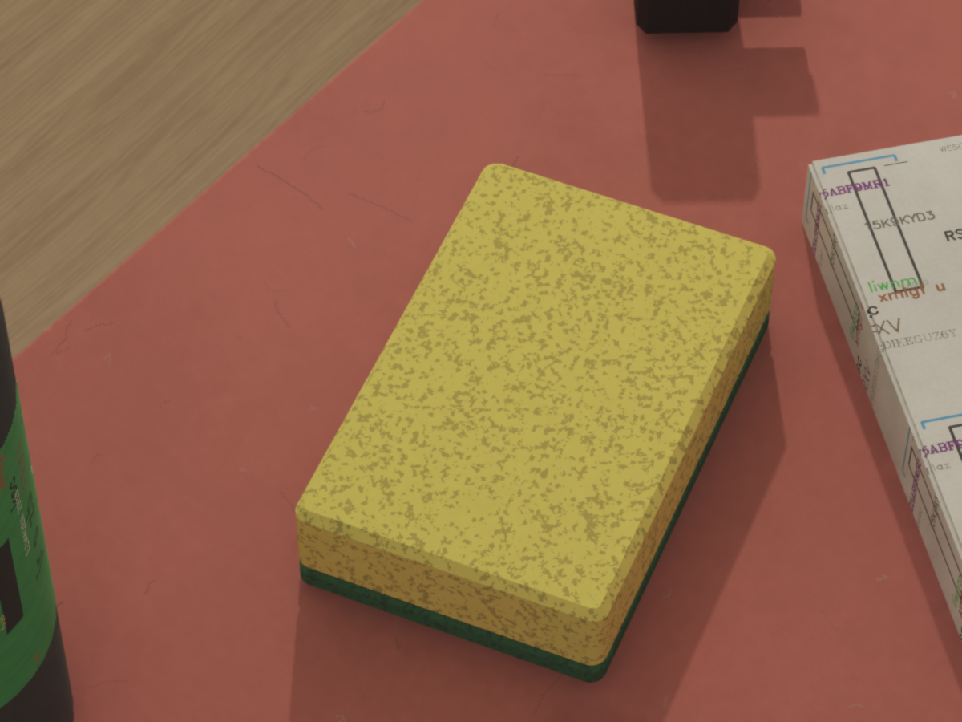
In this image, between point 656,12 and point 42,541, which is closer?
point 42,541

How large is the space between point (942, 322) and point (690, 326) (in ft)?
0.196

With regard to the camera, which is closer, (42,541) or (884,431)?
(42,541)

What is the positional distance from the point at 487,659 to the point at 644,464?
0.056 metres

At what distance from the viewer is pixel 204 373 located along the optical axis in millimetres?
792

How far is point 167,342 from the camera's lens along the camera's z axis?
79.7 cm

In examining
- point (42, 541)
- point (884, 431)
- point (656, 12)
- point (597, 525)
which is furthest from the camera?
point (656, 12)

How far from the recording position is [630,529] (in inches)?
28.73

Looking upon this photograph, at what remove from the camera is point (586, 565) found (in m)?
0.724

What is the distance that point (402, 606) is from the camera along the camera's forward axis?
744 mm

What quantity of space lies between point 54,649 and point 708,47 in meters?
0.259

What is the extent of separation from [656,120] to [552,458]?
0.437 feet

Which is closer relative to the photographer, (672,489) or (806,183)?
(672,489)

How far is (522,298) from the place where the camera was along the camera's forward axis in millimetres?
770

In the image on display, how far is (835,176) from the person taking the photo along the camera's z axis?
801mm

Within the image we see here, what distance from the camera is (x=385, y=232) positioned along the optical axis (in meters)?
0.819

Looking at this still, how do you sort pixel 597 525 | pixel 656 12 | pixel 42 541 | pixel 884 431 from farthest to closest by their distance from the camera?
pixel 656 12, pixel 884 431, pixel 597 525, pixel 42 541

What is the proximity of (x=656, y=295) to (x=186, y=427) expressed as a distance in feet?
0.379

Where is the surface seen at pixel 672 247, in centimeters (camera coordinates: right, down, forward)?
(4.5, -2.7, 78.0)

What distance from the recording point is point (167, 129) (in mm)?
2058

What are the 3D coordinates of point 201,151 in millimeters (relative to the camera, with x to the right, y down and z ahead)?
(-173, -130, 2047)

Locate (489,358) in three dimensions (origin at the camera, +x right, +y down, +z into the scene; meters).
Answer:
(0.002, -0.001, 0.759)

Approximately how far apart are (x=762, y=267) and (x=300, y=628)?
0.454ft
